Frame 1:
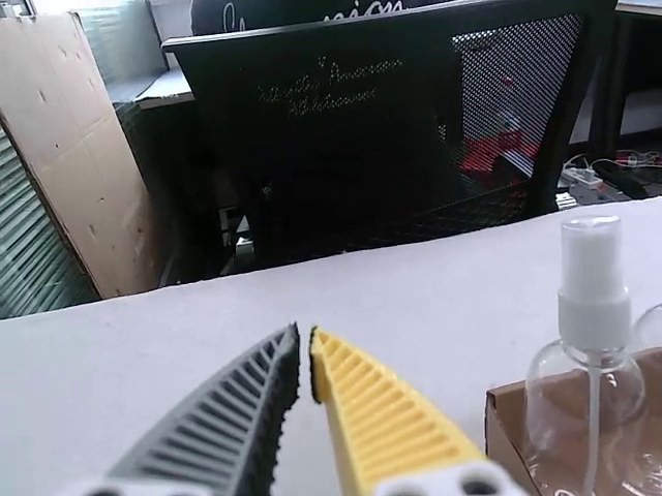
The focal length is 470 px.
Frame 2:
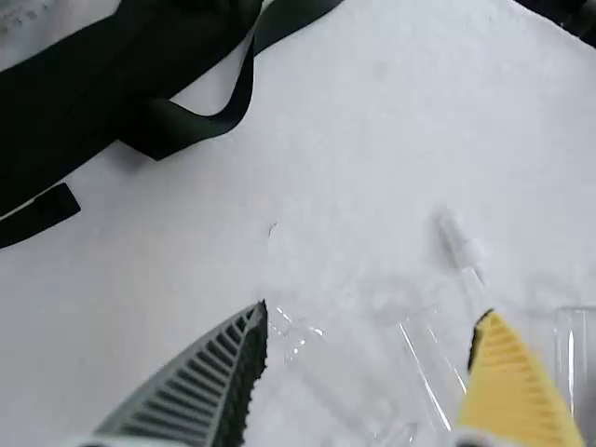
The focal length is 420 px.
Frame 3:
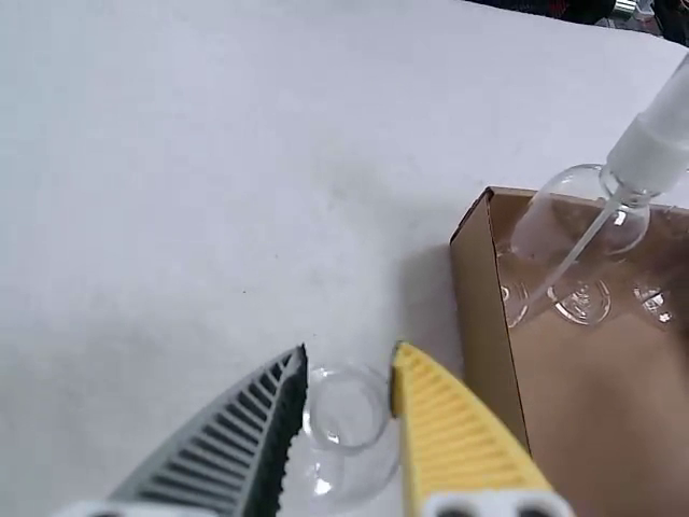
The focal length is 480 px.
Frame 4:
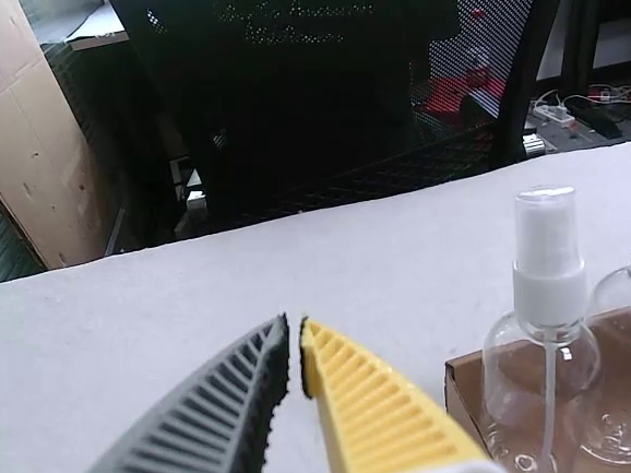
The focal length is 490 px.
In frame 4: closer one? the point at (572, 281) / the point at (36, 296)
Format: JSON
{"estimate": "point at (572, 281)"}
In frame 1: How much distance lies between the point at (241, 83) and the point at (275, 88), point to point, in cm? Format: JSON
{"estimate_cm": 3.5}
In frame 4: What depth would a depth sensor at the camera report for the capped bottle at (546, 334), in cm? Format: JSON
{"estimate_cm": 16.5}
